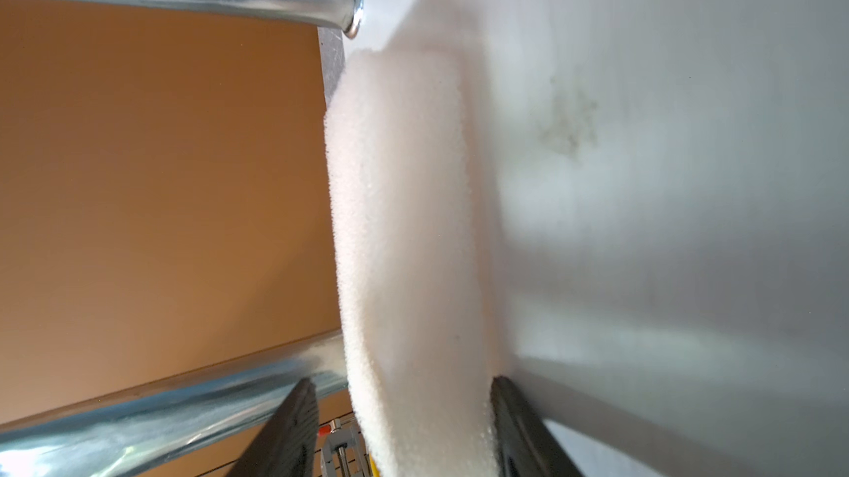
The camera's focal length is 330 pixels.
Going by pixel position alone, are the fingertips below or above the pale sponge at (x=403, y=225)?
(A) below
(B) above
(A)
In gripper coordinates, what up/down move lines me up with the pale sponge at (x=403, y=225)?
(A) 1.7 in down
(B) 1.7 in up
(B)
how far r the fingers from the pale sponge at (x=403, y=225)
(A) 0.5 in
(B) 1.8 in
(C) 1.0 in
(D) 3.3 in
(B)
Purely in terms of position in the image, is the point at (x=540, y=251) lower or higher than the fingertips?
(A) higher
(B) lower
(A)
